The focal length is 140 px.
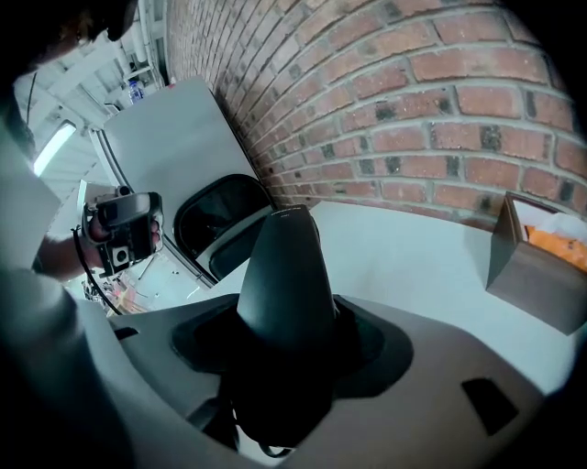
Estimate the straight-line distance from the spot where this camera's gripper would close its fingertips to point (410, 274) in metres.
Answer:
0.22

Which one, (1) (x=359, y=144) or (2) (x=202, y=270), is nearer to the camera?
(1) (x=359, y=144)

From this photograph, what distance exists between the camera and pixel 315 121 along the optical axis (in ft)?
1.04

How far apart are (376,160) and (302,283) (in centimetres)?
33.0

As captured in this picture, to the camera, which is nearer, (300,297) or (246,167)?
(300,297)

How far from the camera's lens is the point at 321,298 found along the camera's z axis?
8.2 centimetres

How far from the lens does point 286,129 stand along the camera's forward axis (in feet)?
1.34

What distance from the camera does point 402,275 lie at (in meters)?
0.19

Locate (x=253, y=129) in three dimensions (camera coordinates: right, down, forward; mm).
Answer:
(-168, -452, 536)

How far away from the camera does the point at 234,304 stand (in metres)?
0.08

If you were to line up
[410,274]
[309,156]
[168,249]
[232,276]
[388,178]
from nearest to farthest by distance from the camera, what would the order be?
[410,274] → [388,178] → [232,276] → [309,156] → [168,249]

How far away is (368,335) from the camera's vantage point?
6.0cm

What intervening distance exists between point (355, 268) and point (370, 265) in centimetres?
2.9

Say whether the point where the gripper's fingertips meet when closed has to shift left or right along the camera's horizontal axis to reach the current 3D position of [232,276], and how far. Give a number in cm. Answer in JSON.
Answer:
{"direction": "left", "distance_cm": 16.5}

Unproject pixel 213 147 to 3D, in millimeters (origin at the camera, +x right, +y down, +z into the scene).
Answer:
(-336, -353, 503)

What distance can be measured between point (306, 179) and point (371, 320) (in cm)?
51.2

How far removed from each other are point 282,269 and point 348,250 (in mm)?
231

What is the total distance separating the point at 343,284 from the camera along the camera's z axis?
0.755ft

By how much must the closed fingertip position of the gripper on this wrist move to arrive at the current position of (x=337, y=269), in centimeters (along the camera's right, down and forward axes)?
(10.1, 2.8, 15.4)

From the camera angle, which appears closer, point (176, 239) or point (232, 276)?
point (232, 276)

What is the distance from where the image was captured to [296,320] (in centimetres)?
7.3

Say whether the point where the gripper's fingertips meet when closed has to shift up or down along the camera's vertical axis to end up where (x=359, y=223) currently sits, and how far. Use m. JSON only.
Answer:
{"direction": "up", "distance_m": 0.066}

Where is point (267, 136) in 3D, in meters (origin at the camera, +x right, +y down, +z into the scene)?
(-0.096, -0.382, 0.506)

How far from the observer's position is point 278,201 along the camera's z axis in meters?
0.84

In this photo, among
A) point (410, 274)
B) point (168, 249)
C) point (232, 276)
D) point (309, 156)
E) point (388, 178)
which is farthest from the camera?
point (168, 249)

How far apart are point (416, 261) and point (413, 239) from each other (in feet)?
0.18

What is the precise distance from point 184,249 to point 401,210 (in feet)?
2.45
